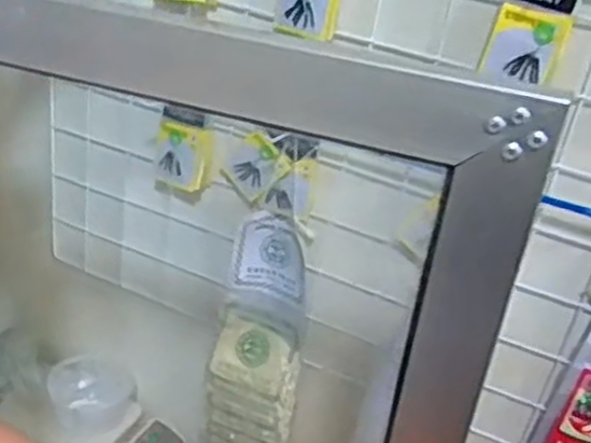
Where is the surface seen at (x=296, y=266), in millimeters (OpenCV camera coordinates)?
(0, 45, 798)

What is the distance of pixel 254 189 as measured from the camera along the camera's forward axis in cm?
76.9

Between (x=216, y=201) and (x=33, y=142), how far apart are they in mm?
229

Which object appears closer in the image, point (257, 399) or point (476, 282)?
point (476, 282)

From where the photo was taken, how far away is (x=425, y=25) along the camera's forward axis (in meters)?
0.658

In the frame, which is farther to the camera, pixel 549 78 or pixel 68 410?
pixel 68 410

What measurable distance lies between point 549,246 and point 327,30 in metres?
0.259

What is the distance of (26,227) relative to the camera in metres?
0.927

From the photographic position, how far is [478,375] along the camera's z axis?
1.022ft

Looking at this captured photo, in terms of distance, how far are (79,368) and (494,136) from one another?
787 mm

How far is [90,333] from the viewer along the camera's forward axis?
0.961 m

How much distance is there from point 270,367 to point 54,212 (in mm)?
305

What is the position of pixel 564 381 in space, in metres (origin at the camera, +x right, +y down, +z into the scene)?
(0.238, 0.142, 0.735)

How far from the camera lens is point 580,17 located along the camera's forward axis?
618mm

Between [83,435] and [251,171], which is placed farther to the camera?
[83,435]

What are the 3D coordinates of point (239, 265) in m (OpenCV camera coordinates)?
(-0.057, 0.045, 0.815)

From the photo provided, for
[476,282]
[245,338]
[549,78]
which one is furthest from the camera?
[245,338]

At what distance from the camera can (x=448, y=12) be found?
0.649m

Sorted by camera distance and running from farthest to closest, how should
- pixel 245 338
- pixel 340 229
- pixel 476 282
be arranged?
1. pixel 245 338
2. pixel 340 229
3. pixel 476 282

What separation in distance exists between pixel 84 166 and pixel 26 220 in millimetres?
119

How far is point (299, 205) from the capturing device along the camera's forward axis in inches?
29.72

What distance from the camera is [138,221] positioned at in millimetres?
867

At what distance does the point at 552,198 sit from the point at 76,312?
56.4cm
